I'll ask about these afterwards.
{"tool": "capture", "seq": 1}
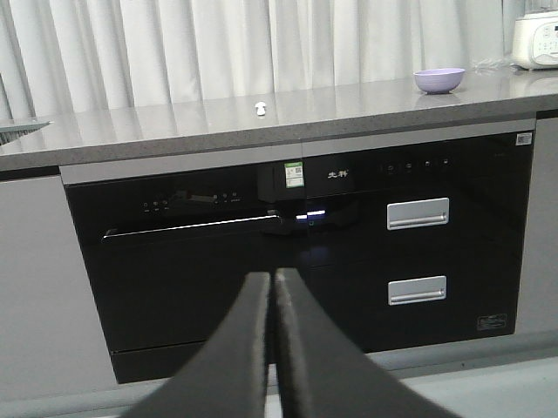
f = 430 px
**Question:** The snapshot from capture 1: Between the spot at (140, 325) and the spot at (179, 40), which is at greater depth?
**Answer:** The spot at (179, 40) is further away.

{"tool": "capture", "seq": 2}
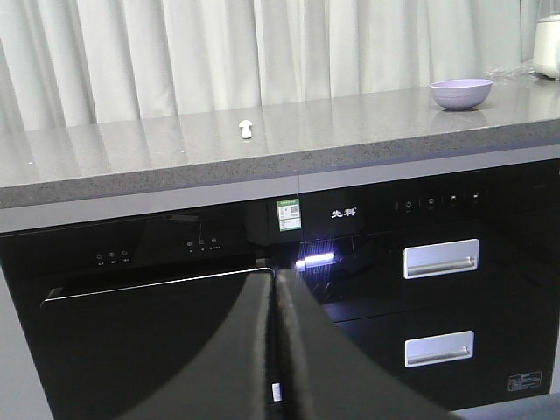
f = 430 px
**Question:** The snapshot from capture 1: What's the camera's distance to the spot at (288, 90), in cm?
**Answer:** About 162.7 cm.

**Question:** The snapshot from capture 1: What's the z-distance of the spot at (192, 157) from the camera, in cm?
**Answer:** It's 105.0 cm away.

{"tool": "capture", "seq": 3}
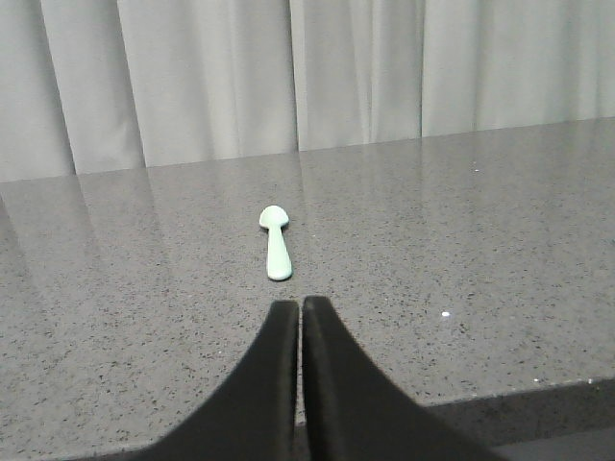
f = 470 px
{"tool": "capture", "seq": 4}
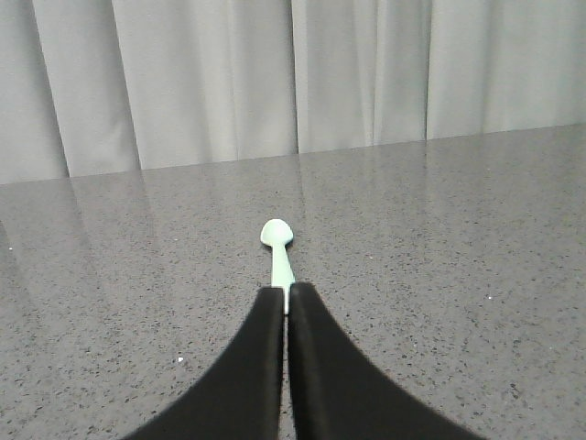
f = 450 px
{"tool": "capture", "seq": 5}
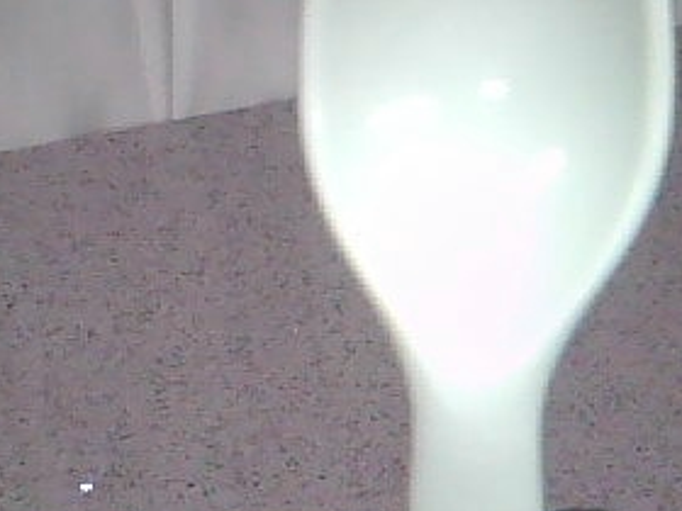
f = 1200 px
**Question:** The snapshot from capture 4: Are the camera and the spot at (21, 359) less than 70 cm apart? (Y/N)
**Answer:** Y

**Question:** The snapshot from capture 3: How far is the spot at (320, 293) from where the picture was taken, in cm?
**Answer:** It's roughly 38.5 cm from the lens.

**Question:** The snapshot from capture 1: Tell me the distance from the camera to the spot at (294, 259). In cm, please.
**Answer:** The camera is 116.5 cm from the spot at (294, 259).

